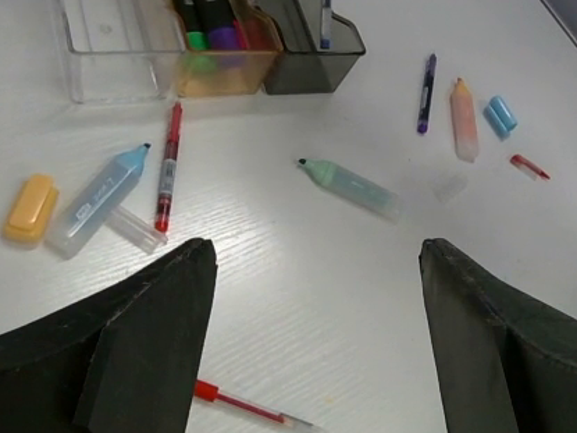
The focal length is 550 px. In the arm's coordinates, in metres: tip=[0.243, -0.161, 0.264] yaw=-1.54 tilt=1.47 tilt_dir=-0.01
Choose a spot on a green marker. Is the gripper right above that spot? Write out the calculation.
Green marker: at (326, 173)
Where the gripper would land: (179, 411)
Gap right in the image ≈ 0.093 m
Gap up in the image ≈ 0.197 m
Image right, in the arm's axes = (cos(yaw), sin(yaw)) = (cos(-1.54), sin(-1.54)) = (0.031, -1.000)
Image up, in the arm's axes = (-sin(yaw), cos(yaw)) = (1.000, 0.031)
Move = gap right * image right + gap up * image up = 0.093 * (0.031, -1.000) + 0.197 * (1.000, 0.031) = (0.200, -0.087) m
Target = tip + move = (0.243, -0.161) + (0.200, -0.087) = (0.443, -0.248) m
Length of the move = sqrt(0.200^2 + (-0.087)^2) = 0.218 m
Lined up (within 0.02 m)? 0.218 >= 0.02, so no
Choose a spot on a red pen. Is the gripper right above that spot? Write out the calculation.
Red pen: at (171, 152)
Where the gripper would land: (179, 411)
Gap right in the image ≈ -0.034 m
Gap up in the image ≈ 0.185 m
Image right, in the arm's axes = (cos(yaw), sin(yaw)) = (cos(-1.54), sin(-1.54)) = (0.031, -1.000)
Image up, in the arm's axes = (-sin(yaw), cos(yaw)) = (1.000, 0.031)
Move = gap right * image right + gap up * image up = -0.034 * (0.031, -1.000) + 0.185 * (1.000, 0.031) = (0.184, 0.040) m
Target = tip + move = (0.243, -0.161) + (0.184, 0.040) = (0.427, -0.121) m
Length of the move = sqrt(0.184^2 + 0.040^2) = 0.188 m
Lined up (within 0.02 m)? 0.188 >= 0.02, so no
